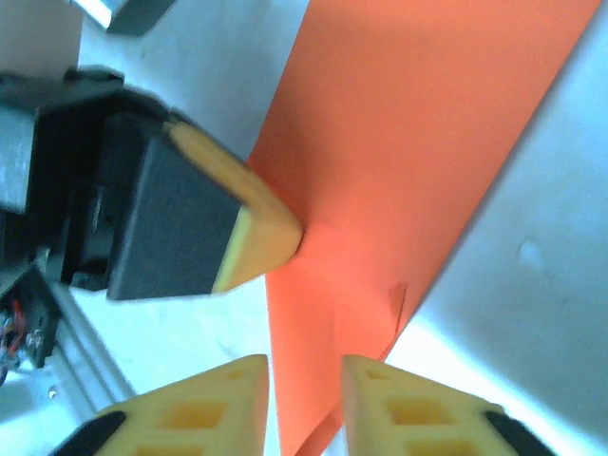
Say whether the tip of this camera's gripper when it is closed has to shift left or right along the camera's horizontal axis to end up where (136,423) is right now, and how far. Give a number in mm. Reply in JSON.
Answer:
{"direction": "left", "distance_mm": 28}

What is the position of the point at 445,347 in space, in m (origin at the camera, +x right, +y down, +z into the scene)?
(0.045, 0.037, 0.119)

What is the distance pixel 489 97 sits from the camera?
4.29 inches

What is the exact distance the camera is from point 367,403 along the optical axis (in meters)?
0.07

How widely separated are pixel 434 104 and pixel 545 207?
46 millimetres

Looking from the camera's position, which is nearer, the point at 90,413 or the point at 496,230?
the point at 496,230

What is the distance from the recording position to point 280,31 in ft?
0.52

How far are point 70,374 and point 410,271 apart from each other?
0.31 meters

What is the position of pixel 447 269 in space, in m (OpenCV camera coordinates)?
(0.045, 0.012, 0.118)

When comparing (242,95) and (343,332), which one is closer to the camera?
(343,332)

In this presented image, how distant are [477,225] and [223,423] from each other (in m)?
0.09

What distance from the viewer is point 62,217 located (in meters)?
0.11

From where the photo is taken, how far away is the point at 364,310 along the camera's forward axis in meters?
0.14

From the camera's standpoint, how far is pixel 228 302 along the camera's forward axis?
183 millimetres

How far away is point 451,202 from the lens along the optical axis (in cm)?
11.7

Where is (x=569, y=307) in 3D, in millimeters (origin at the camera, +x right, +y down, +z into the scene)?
(71, 20, 99)

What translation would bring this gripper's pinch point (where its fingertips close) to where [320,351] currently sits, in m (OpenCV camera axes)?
(0.006, 0.012, 0.055)

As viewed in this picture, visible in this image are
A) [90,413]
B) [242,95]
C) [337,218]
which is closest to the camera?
[337,218]

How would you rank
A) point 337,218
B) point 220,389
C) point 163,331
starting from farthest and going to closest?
point 163,331
point 337,218
point 220,389

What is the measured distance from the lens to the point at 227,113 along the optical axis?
18.0 centimetres

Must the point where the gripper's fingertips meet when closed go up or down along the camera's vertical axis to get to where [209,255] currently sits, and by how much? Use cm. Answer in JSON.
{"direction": "up", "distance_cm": 2.8}

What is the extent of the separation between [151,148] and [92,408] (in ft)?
0.88

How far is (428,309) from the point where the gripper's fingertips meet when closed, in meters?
0.05

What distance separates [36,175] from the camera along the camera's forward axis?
8.6 cm

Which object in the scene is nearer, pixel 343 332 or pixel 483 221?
pixel 483 221

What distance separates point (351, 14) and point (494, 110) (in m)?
0.07

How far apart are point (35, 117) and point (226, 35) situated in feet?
0.40
